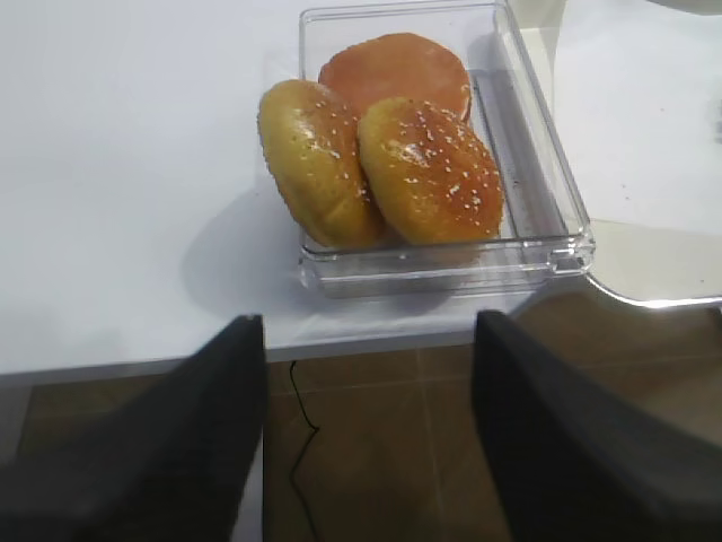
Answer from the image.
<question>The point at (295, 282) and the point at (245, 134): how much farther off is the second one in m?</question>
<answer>0.073 m</answer>
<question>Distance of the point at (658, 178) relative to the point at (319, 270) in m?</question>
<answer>0.221 m</answer>
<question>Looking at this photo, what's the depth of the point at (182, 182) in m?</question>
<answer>0.340 m</answer>
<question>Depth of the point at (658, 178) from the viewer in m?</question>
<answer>0.335 m</answer>
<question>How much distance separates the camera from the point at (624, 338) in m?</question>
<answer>1.092 m</answer>
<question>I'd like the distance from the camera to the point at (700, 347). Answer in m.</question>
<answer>1.082 m</answer>
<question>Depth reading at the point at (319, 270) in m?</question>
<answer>0.247 m</answer>
